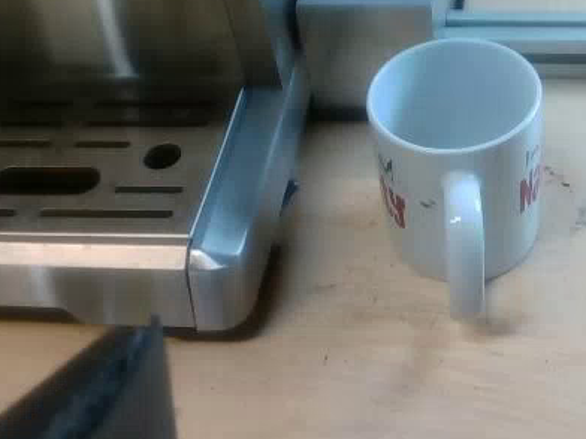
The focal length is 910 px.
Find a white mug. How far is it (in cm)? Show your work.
Location: (453, 105)
Opposite edges: (454, 39), (454, 315)
Apparent size = 315 − 39 = 276 px
Actual size ≈ 13.6 cm
Depth = focal length × actual size ÷ apparent size = 910 × 13.6 ÷ 276 = 44.8 cm
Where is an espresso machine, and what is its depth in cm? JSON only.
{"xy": [118, 91], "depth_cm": 50.6}
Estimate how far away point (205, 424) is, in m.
0.422
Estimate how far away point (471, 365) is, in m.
0.430
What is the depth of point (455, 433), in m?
0.407
